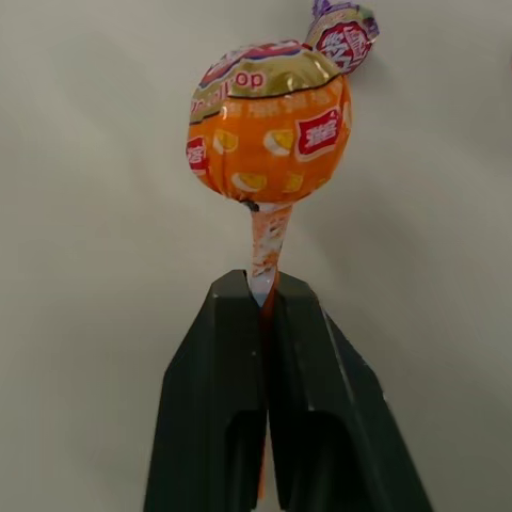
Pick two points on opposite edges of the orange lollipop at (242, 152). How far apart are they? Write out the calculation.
Real size ≈ 2.5 cm
Opposite edges: (190, 125), (313, 190)
Size in the image = √((313 − 190)² + (190 − 125)²) = 139 px
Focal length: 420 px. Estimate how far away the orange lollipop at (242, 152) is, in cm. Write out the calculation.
Depth = focal length × real size ÷ size in the image = 420 × 2.5 ÷ 139 = 7.6 cm
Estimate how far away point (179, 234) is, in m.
0.13
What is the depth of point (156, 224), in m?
0.13
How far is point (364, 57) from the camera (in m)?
0.16
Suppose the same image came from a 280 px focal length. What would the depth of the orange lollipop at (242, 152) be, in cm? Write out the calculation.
Depth = focal length × real size ÷ size in the image = 280 × 2.5 ÷ 139 = 5.0 cm
